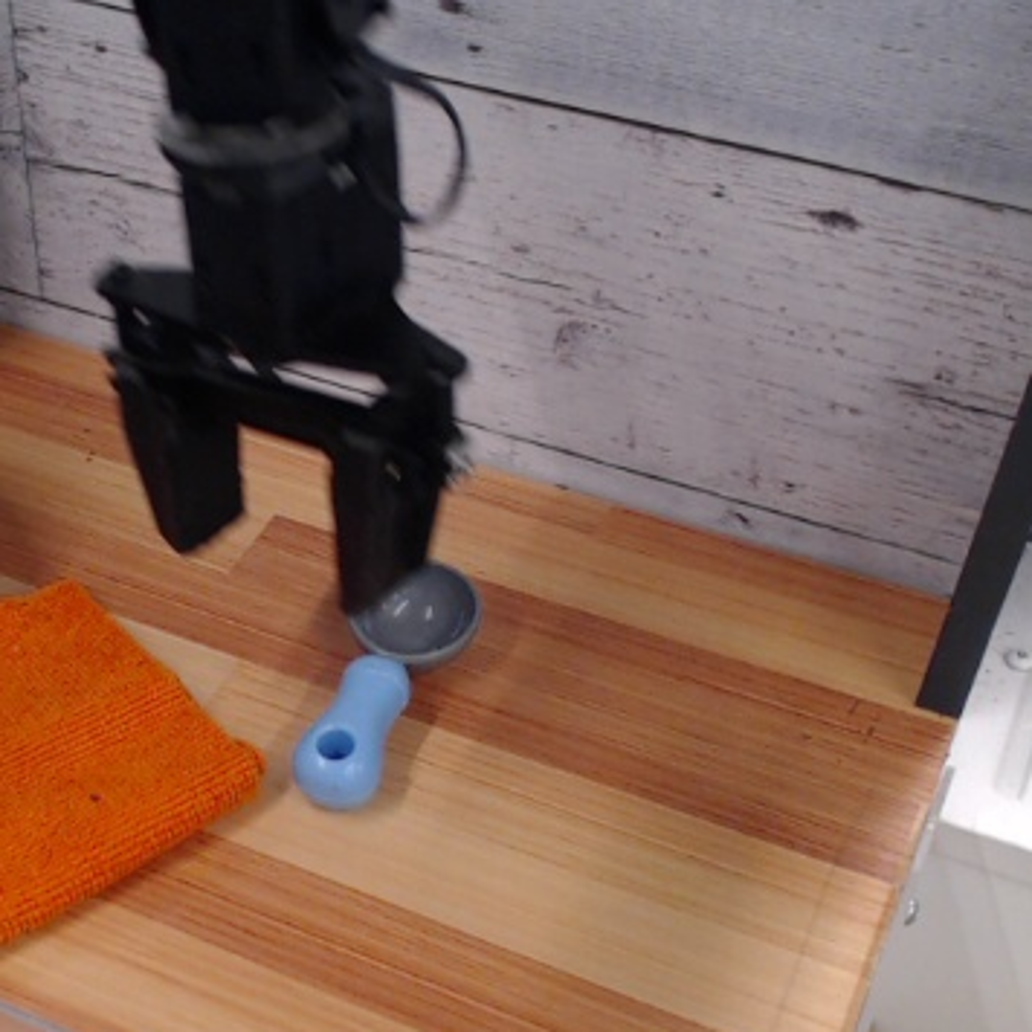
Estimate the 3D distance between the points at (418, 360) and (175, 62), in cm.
7.8
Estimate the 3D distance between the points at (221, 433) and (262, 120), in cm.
9.8
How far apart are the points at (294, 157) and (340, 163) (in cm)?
2.2
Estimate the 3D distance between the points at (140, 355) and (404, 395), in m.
0.072
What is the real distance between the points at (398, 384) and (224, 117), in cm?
6.8
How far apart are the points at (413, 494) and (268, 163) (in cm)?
8.0
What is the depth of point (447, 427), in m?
0.387
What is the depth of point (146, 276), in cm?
42.2
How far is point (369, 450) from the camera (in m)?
0.381
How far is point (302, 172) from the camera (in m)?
0.371
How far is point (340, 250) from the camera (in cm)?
39.0
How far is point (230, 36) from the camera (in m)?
0.353
